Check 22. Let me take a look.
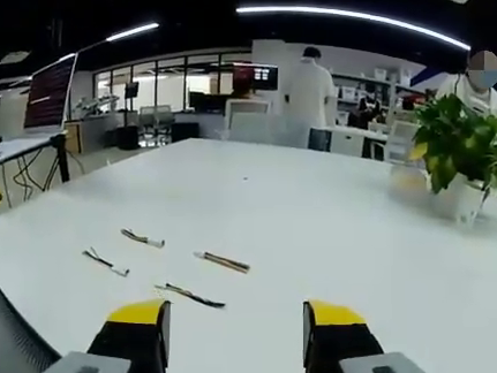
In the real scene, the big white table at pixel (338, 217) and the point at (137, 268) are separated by 0.39 m, point to point.
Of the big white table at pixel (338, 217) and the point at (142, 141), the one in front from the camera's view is the big white table at pixel (338, 217).
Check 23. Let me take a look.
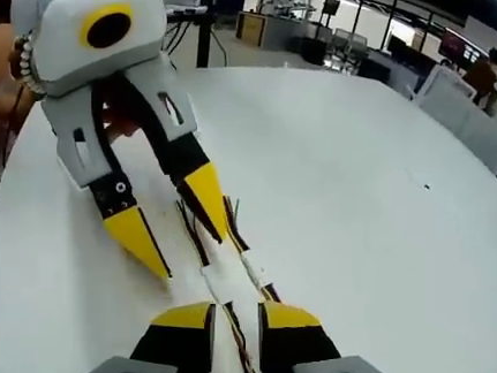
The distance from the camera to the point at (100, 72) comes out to 0.11 m.
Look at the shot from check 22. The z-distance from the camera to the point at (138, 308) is 0.09 m.
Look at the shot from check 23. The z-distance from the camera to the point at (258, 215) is 0.23 m.
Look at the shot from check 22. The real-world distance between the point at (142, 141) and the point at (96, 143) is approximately 1.04 m.
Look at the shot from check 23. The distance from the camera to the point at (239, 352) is 0.14 m.
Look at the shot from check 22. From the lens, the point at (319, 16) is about 4.02 m away.
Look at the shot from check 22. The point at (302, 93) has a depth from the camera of 2.47 m.
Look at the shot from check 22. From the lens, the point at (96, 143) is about 4.34 m away.
